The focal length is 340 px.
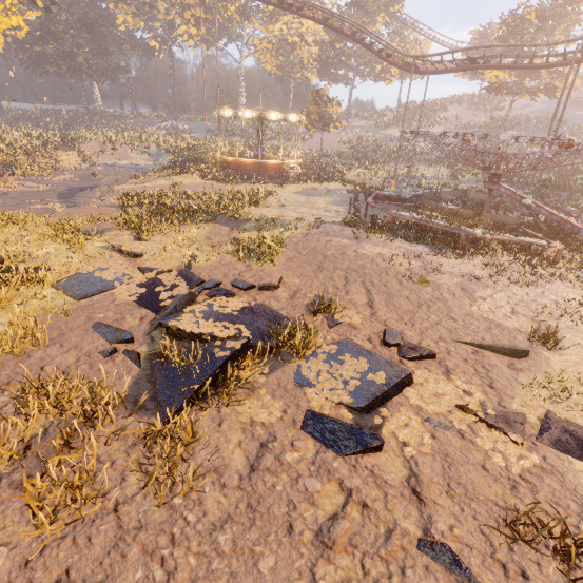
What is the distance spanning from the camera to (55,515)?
364 centimetres

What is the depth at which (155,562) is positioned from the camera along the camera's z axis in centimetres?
343

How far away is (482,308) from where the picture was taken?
342 inches

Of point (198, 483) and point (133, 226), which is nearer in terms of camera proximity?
point (198, 483)

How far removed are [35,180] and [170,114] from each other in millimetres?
47844

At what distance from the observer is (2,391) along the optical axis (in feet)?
17.0

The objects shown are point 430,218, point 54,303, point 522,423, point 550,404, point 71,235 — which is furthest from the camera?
point 430,218

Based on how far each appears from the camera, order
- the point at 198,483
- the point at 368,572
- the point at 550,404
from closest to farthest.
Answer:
the point at 368,572 → the point at 198,483 → the point at 550,404

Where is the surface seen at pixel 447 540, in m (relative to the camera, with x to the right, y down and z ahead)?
(1.72, 2.73, 3.70)

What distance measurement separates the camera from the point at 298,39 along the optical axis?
55920 millimetres

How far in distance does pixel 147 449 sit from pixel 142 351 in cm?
232

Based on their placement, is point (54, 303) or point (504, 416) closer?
point (504, 416)

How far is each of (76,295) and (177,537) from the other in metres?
6.61

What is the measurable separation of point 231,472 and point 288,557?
1.18 metres

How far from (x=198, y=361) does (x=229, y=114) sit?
89.6 ft

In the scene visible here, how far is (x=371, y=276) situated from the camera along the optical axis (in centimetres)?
976

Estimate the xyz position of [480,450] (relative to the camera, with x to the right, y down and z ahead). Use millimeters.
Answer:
(2703, 2270, 4773)

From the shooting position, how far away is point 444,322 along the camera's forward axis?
8.13 metres

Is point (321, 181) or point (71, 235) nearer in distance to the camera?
point (71, 235)

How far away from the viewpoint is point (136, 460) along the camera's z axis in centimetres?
443

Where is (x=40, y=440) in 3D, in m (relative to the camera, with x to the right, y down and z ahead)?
(-3.34, 1.98, 4.64)

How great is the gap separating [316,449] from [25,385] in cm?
472

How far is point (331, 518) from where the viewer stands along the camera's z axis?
3.86m
